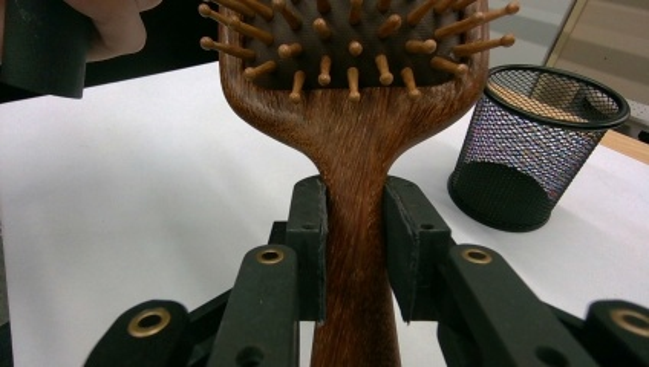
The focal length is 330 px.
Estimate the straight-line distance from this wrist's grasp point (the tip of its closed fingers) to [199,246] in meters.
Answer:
0.160

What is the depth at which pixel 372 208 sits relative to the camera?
0.293ft

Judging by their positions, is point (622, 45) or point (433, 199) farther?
point (622, 45)

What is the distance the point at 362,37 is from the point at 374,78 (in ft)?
0.036

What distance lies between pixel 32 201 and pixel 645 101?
157.8cm

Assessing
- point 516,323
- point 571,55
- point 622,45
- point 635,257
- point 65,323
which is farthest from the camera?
point 571,55

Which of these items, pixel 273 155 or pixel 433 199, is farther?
pixel 273 155

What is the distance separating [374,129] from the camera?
9.0 cm

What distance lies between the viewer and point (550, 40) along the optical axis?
1.205 meters

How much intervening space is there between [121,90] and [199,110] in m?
0.112

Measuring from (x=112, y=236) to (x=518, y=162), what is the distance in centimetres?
28.6

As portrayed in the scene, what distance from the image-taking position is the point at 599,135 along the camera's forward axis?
203 millimetres

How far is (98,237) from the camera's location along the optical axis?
9.25 inches

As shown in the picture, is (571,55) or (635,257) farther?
(571,55)

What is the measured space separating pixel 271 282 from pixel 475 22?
0.258 feet

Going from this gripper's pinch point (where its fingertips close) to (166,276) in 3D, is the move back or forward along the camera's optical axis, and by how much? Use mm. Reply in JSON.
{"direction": "forward", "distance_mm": 103}

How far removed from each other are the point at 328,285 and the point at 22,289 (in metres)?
0.223

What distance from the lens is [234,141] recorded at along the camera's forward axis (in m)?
0.333

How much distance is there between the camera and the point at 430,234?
0.070 m

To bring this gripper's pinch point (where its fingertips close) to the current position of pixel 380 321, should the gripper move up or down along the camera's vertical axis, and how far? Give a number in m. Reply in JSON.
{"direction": "down", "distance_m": 0.029}

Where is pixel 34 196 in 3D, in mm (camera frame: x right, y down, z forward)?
(-230, 11, 263)

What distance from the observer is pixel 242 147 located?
1.069 feet

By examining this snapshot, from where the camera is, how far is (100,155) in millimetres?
306

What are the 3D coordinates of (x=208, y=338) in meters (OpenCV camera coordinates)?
(-0.023, 0.031, 0.065)

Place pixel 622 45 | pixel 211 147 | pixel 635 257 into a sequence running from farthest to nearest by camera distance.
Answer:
pixel 622 45 > pixel 211 147 > pixel 635 257

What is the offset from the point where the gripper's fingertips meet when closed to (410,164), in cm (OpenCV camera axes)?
(7.4, -2.4, 20.4)

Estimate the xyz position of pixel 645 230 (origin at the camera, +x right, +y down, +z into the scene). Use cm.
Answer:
(25.6, 3.8, 26.3)
